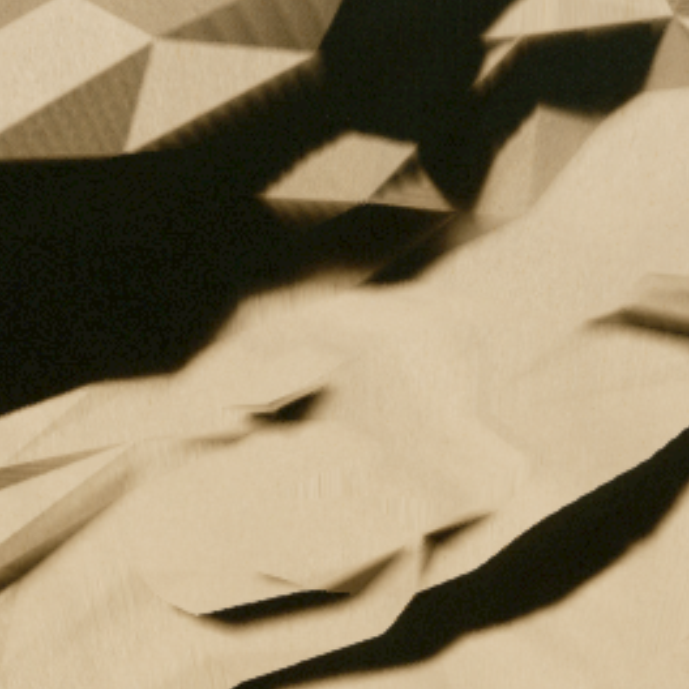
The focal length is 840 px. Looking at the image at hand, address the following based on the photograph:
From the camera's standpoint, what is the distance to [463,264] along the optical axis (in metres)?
5.79

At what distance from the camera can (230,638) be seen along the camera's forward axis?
5971 millimetres

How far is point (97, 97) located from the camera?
4.25 metres

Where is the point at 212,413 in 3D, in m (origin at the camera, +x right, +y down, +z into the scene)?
(-0.86, 0.49, 5.56)

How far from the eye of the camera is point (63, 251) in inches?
192

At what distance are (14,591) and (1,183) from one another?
265 centimetres

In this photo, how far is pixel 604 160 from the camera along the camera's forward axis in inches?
221

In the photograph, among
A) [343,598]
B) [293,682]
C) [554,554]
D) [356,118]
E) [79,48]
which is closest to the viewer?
[79,48]

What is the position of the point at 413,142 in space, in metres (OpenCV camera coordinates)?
(0.42, -1.12, 5.00)

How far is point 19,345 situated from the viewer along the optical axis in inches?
201

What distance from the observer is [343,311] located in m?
5.71

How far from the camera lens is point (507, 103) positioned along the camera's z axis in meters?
5.16

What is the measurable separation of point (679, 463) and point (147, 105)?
17.6ft

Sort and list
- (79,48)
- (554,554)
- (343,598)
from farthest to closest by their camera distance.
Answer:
1. (554,554)
2. (343,598)
3. (79,48)

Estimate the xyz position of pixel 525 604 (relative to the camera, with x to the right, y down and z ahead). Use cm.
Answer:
(176, 253, 769)

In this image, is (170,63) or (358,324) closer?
(170,63)

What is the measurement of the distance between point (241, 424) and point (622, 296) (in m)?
2.68

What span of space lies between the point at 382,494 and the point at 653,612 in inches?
148

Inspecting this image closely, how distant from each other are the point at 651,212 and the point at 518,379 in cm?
137

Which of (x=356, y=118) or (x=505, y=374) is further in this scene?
(x=505, y=374)

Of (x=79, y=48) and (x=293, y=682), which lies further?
(x=293, y=682)

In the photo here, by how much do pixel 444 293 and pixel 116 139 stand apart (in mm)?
2380

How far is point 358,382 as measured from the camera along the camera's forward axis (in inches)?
220
